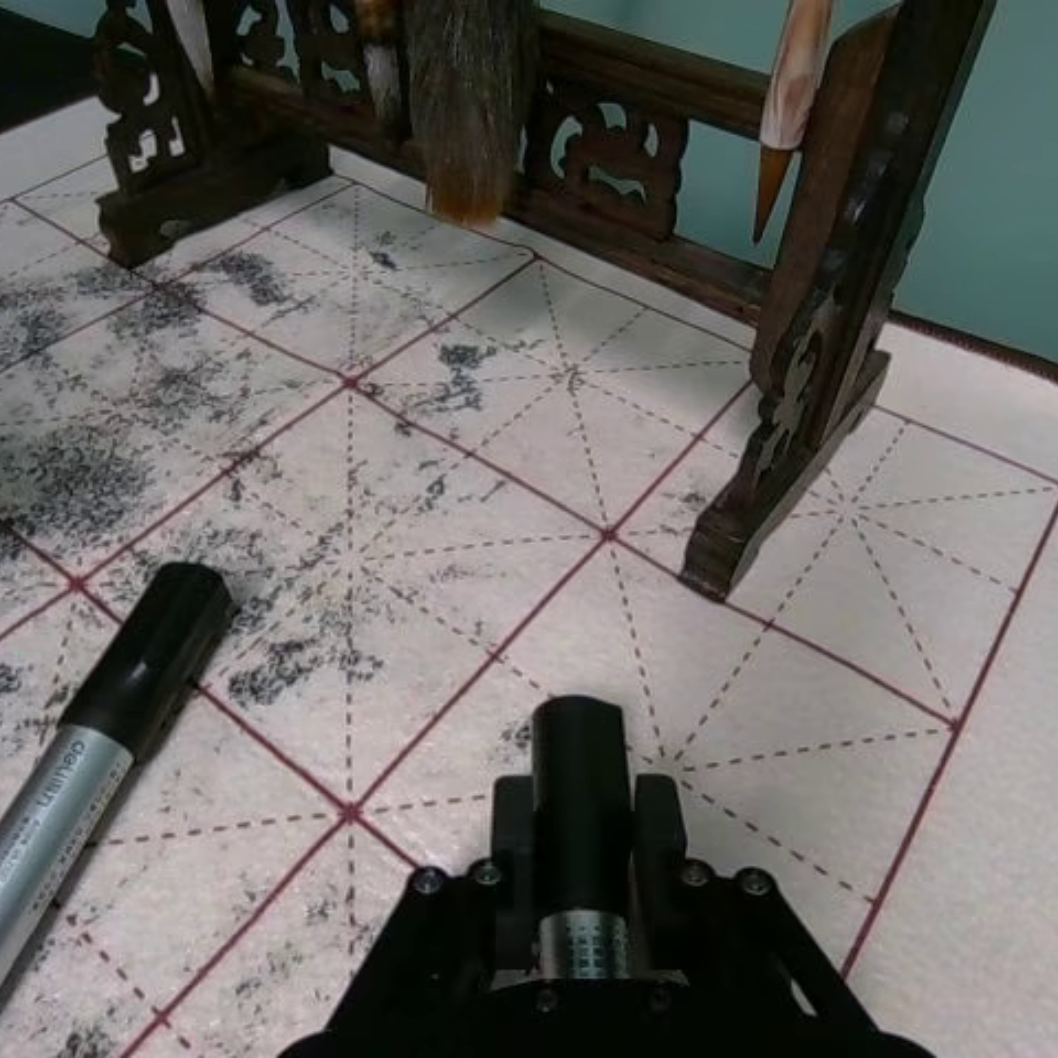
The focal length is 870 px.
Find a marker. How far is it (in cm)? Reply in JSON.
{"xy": [115, 721], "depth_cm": 18.4}
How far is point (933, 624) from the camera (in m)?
0.222
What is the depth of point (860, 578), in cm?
23.2
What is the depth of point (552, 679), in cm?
21.0
